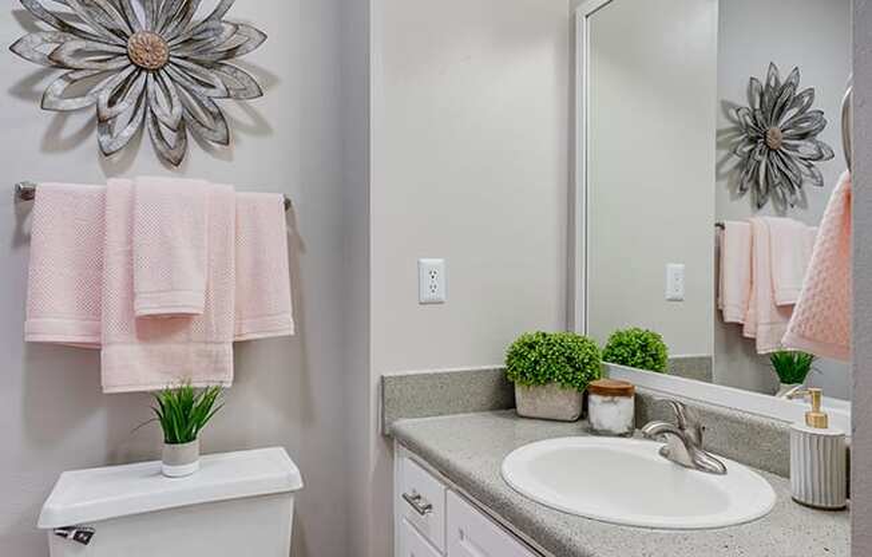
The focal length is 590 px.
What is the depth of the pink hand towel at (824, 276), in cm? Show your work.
Edge pixels: (850, 172), (800, 350)
Physical span ~ 23.3 cm
Apparent span = sqrt((850 - 800)**2 + (350 - 172)**2) = 185 px
Distance = focal length * physical span / apparent span = 590 * 23.3 / 185 = 74.3 cm
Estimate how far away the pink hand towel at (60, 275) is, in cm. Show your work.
Edge pixels: (68, 183), (62, 344)
Physical span ~ 35.9 cm
Apparent span = sqrt((68 - 62)**2 + (344 - 183)**2) = 161 px
Distance = focal length * physical span / apparent span = 590 * 35.9 / 161 = 131.6 cm
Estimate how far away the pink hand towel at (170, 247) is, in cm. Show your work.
Edge pixels: (171, 177), (169, 315)
Physical span ~ 31.5 cm
Apparent span = sqrt((171 - 169)**2 + (315 - 177)**2) = 138 px
Distance = focal length * physical span / apparent span = 590 * 31.5 / 138 = 134.7 cm
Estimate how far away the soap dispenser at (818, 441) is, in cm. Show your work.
Edge pixels: (819, 389), (818, 508)
Physical span ~ 18.8 cm
Apparent span = sqrt((819 - 818)**2 + (508 - 389)**2) = 119 px
Distance = focal length * physical span / apparent span = 590 * 18.8 / 119 = 93.2 cm
